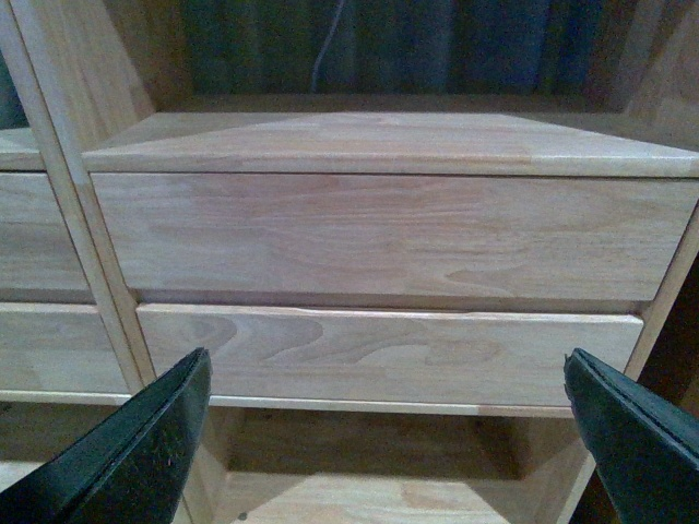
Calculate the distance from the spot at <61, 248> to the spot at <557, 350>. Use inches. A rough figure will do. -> ~21 in.
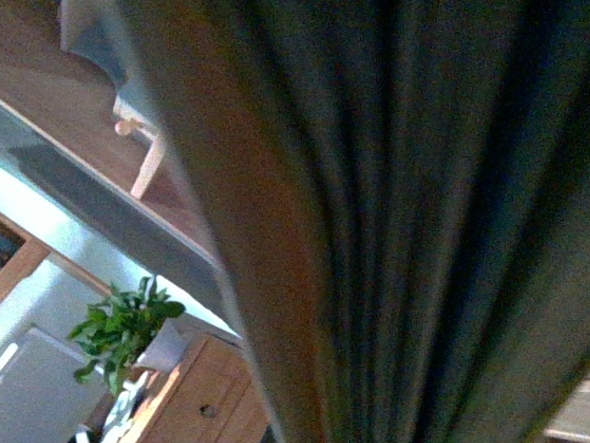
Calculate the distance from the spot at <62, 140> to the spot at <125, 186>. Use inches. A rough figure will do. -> ~5 in.
